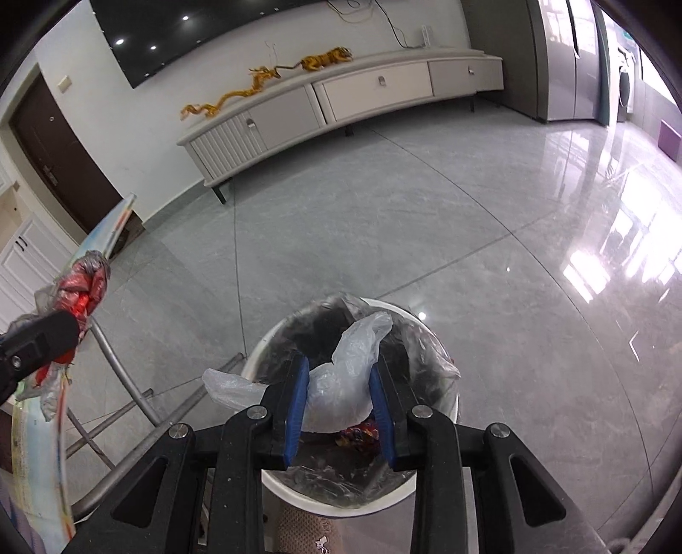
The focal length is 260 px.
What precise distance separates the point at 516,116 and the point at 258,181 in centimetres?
155.2

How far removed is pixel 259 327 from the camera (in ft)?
2.207

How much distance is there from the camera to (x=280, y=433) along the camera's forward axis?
0.238ft

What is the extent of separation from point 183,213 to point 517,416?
66.71 inches

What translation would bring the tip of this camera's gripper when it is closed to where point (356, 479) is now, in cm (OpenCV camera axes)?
(1.9, 14.3, 8.4)

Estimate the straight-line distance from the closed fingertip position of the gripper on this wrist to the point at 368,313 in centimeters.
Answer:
14.4

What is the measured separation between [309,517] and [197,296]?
0.763m

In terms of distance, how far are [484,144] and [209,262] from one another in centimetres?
126.9

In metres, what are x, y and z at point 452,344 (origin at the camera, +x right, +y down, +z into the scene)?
(0.243, 0.100, 0.508)

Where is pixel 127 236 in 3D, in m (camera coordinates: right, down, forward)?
(-1.632, -0.471, 1.522)

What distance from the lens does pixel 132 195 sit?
0.977 ft

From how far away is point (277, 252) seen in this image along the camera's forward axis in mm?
820

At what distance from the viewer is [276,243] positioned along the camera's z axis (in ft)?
2.773

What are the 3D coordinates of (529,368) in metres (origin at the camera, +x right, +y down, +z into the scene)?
(0.401, 0.148, 0.424)

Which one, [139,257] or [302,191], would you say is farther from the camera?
[139,257]

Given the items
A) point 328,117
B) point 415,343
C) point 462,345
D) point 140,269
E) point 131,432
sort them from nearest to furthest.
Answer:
1. point 415,343
2. point 462,345
3. point 131,432
4. point 328,117
5. point 140,269

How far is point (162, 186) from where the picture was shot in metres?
1.196

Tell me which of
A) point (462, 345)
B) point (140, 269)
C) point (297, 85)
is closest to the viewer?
point (462, 345)

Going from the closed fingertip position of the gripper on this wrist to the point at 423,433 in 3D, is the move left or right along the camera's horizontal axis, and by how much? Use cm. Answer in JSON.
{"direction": "right", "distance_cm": 2.5}

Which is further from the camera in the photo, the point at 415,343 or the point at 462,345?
the point at 462,345

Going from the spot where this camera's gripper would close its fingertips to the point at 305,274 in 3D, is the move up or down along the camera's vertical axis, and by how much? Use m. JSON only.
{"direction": "up", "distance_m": 0.099}

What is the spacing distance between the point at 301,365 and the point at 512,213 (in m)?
0.824

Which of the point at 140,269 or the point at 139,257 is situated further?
the point at 139,257

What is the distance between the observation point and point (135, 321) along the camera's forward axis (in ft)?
2.888

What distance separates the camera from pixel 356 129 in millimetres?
1217

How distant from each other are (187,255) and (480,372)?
1.131 meters

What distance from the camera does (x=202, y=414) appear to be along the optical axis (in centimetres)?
56.8
